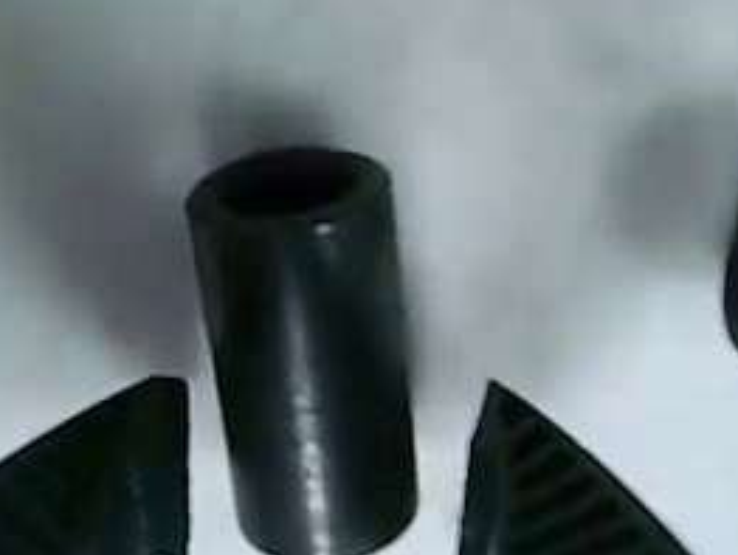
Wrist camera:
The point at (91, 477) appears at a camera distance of 11.7 centimeters.
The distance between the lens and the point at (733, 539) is 15.0 centimeters.
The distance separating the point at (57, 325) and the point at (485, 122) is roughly 5.0 centimeters.
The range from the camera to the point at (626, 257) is 13.4 centimeters.
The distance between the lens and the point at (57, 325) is 13.5 centimeters.
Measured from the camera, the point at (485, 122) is 12.6 centimeters away.
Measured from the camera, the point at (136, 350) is 13.7 centimeters away.
